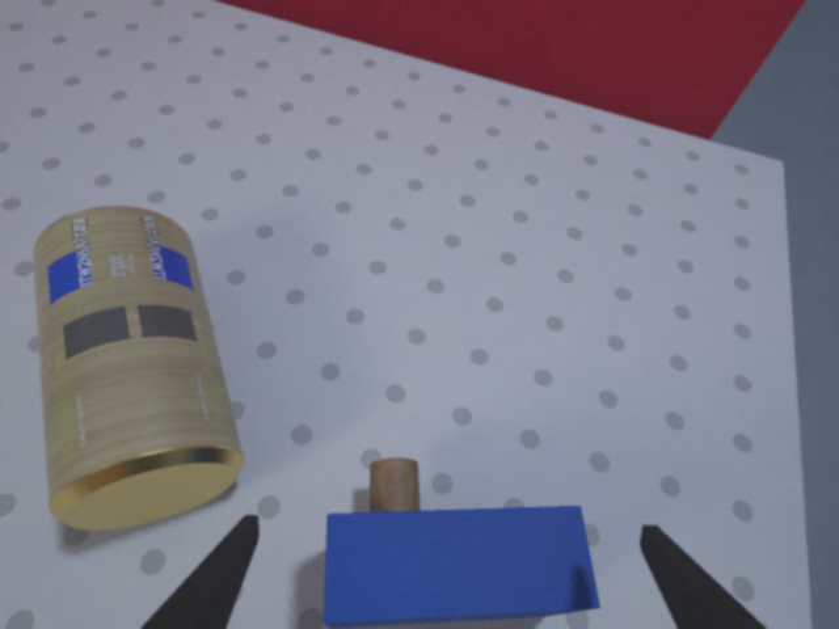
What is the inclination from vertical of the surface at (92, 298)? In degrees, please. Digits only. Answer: 85
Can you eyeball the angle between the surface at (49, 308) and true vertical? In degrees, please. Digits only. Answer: 50
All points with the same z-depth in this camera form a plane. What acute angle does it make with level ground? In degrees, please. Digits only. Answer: 32
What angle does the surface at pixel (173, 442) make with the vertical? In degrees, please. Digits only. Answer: 63
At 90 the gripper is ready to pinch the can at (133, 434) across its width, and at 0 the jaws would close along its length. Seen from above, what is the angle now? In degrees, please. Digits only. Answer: 67
